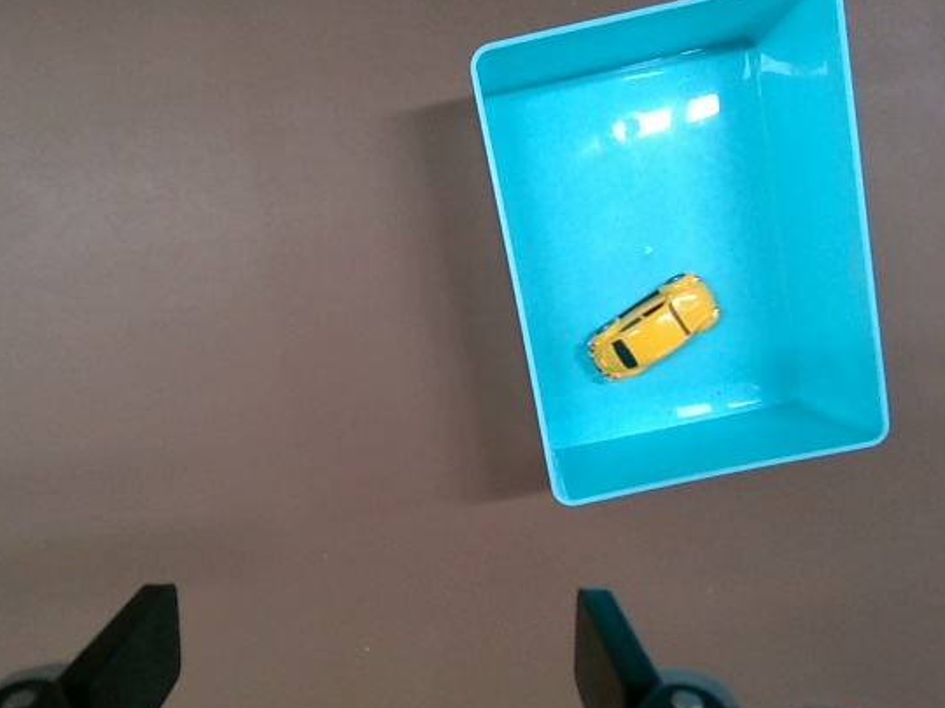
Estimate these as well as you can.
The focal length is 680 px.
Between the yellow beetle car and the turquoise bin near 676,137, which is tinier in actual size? yellow beetle car
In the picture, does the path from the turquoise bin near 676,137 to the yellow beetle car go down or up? down
